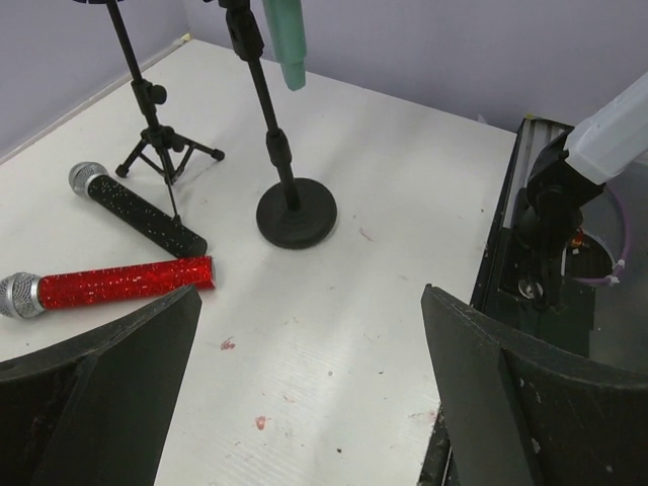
Q: Estimate the distance between the camera and pixel 403,316.
A: 47.1 centimeters
Q: Does pixel 606,157 or pixel 452,108 sit farther from the camera?
A: pixel 452,108
Q: Report the point-to-point distance between pixel 403,316 and pixel 287,379.
A: 15.4 centimeters
Q: Could you estimate how far pixel 381,348 is from the camera?
A: 44.6 centimeters
Q: depth from camera for pixel 406,342
A: 45.1 centimeters
Q: camera to pixel 86,85 distance pls
A: 71.0 centimeters
Q: Tell me how far it is between pixel 606,157 and pixel 406,342.
A: 28.5 centimeters
